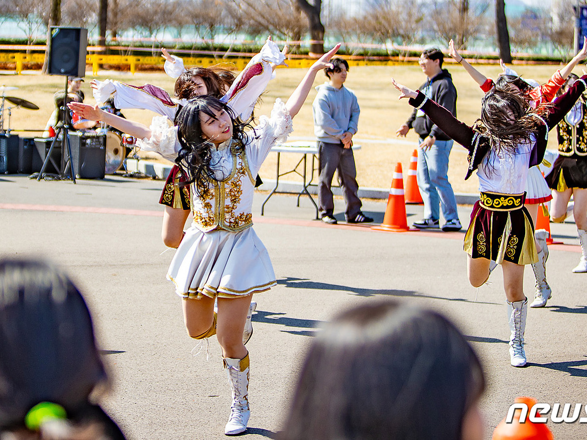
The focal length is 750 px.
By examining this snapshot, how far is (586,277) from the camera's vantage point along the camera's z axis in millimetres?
7674

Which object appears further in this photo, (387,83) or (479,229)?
(387,83)

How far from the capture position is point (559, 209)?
7841 millimetres

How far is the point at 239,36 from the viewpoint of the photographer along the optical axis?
57136mm

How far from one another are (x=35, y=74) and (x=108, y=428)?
35.3m

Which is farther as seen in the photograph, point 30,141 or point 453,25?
point 453,25

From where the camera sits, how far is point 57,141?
1458 centimetres

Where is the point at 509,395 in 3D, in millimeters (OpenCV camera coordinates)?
(1281, 1040, 4457)

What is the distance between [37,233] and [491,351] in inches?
230

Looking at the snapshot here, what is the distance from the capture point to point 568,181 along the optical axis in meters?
7.66

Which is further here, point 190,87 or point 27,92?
point 27,92

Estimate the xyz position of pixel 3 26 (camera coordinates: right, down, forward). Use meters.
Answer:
(-20.87, -13.93, 54.45)

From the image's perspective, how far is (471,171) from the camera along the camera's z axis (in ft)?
16.4

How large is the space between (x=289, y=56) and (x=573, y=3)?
32109 mm

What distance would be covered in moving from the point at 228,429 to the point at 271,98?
23.2 metres

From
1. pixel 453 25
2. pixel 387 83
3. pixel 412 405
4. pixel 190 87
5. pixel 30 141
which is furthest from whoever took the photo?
pixel 453 25

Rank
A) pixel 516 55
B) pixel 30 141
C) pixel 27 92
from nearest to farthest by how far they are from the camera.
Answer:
pixel 30 141
pixel 27 92
pixel 516 55

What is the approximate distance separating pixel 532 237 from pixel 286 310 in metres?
2.16

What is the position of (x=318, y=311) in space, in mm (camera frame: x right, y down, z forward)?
(206, 748, 6162)

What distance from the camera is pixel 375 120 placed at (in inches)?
941

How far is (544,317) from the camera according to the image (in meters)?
6.22

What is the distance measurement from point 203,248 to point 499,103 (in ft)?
7.38

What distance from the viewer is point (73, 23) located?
58.7 meters
